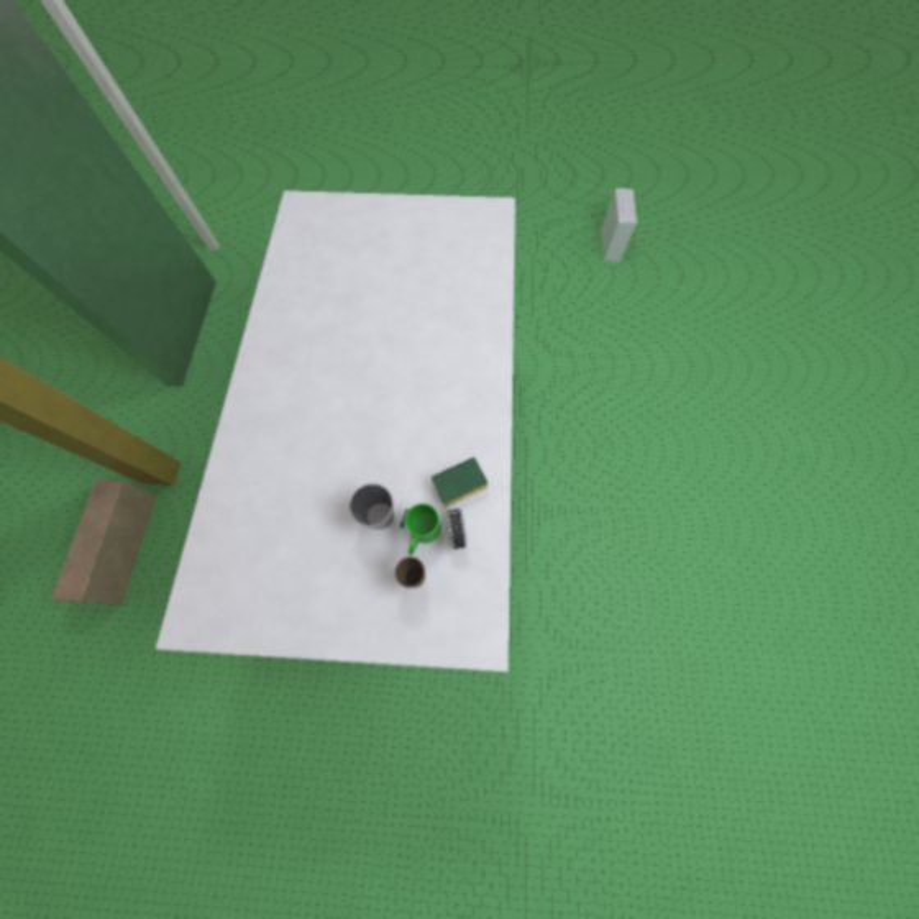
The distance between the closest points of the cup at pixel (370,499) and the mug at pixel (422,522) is 0.03 meters.
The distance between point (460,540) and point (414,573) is 0.13 meters.
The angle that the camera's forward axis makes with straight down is 21 deg.
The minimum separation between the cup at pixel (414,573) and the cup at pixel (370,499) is 0.08 meters.
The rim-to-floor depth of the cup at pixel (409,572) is 0.09 meters.
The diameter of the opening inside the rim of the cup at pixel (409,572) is 0.06 meters.
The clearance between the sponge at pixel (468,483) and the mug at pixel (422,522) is 0.03 meters.
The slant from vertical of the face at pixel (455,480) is 90 deg.
